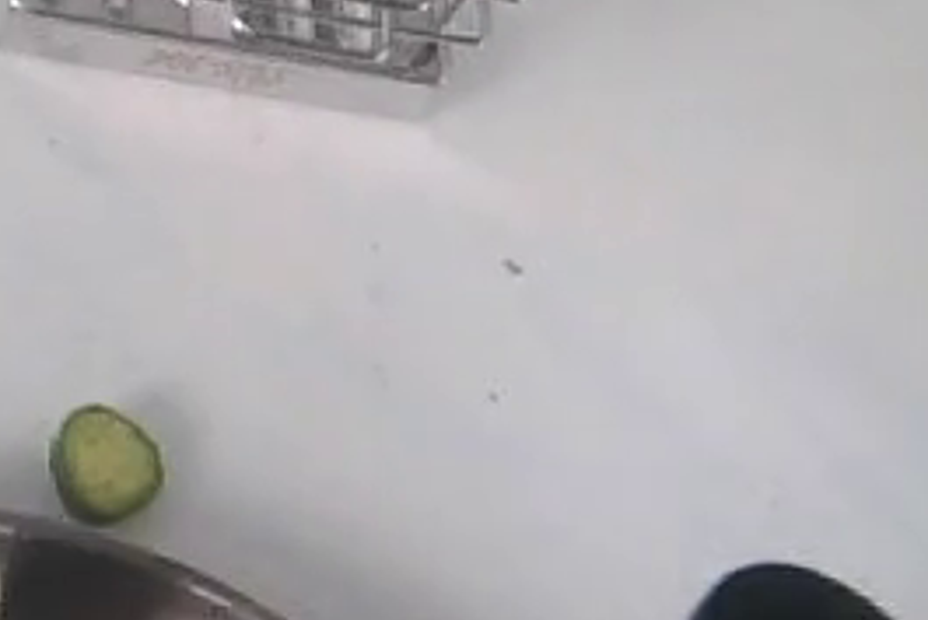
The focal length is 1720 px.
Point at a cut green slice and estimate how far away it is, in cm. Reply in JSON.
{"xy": [110, 460], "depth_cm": 31.5}
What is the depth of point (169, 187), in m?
0.36
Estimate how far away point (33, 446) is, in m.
0.32
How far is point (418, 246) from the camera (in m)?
0.38
